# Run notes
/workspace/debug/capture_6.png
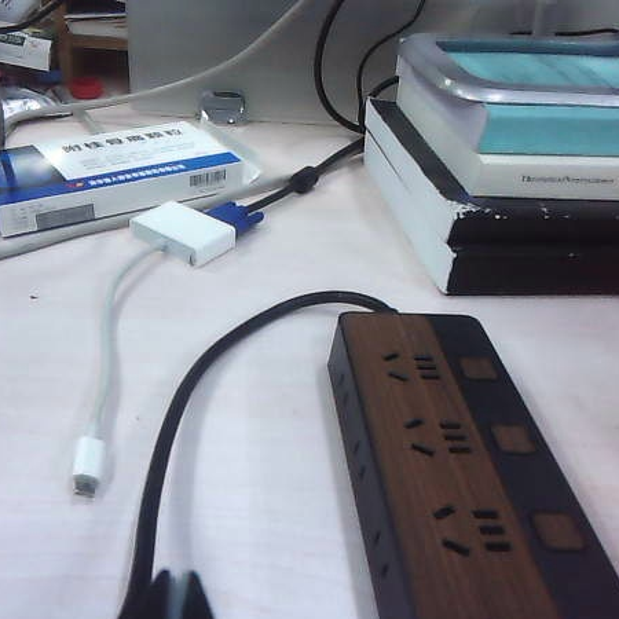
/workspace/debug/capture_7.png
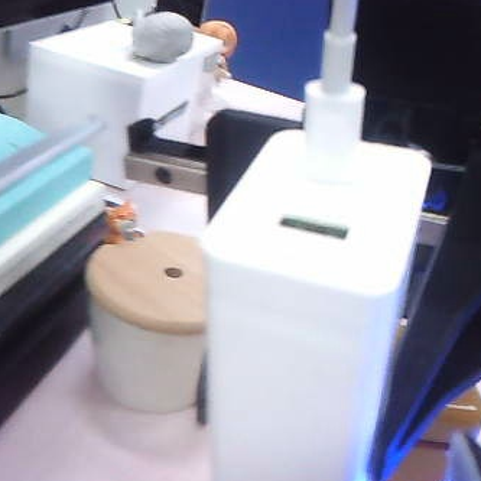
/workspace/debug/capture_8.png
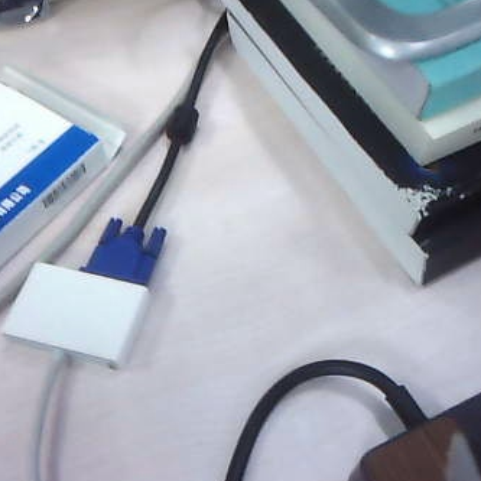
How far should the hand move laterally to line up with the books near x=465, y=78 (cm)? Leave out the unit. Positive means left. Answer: -10.2
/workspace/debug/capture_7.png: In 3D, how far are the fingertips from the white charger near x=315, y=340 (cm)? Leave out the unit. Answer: 2.3
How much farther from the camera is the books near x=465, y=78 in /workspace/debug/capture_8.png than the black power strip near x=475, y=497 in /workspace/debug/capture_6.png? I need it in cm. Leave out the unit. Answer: 8.3
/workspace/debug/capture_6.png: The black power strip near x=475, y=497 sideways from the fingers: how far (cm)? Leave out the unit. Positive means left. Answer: -9.2
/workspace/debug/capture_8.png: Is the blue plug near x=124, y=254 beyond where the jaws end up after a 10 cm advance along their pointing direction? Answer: Yep
